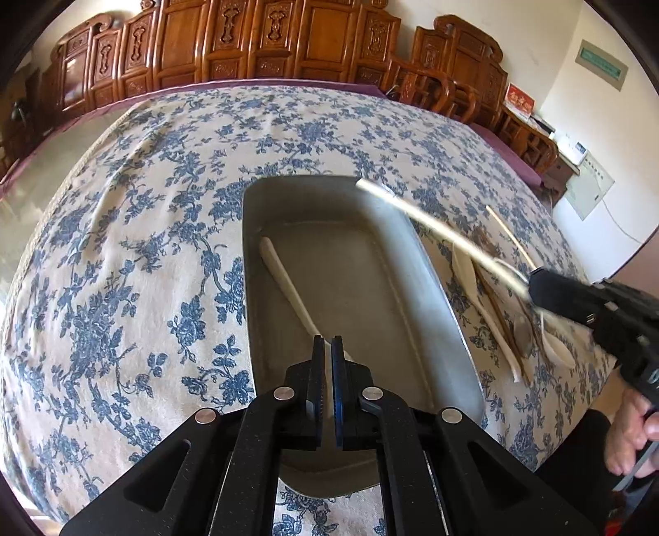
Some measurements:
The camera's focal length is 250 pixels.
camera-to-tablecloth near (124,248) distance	181 millimeters
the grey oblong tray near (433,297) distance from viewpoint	163 millimeters
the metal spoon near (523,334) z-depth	213 millimeters
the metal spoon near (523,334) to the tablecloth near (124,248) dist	419 millimeters
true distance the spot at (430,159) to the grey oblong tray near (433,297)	324 millimeters
